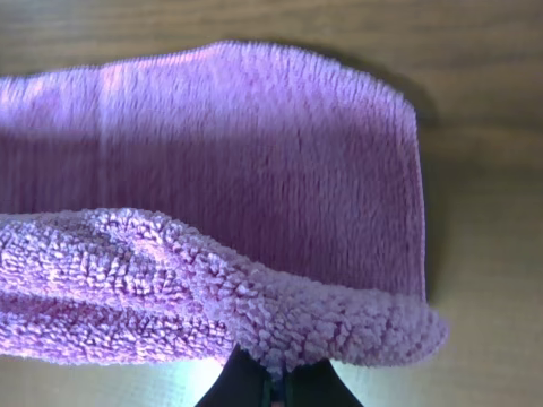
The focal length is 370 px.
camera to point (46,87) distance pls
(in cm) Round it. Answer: Roughly 22 cm from the viewpoint.
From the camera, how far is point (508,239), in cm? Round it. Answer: It's 15 cm away.
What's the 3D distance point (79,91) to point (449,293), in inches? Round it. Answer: Somewhere around 9 in.
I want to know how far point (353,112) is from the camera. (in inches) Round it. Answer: Roughly 6 in.
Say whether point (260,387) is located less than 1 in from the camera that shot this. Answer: no
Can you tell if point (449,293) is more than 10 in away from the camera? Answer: no
